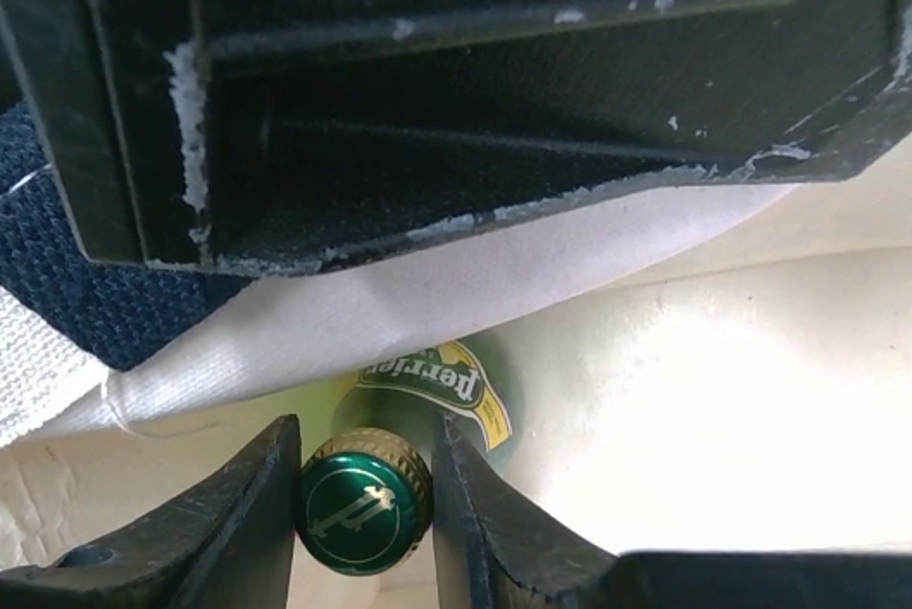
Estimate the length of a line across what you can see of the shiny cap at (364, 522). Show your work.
Physical size ≈ 2.8 cm
Edge pixels: (364, 428), (364, 575)
Apparent size = 575 − 428 = 147 px
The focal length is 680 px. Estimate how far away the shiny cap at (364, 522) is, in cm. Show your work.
Distance = focal length × physical size / apparent size = 680 × 2.8 / 147 = 13.0 cm
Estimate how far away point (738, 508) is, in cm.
28.8
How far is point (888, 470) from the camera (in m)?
0.272
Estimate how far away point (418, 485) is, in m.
0.132
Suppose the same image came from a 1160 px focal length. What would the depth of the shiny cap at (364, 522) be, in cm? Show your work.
Distance = focal length × physical size / apparent size = 1160 × 2.8 / 147 = 22.1 cm
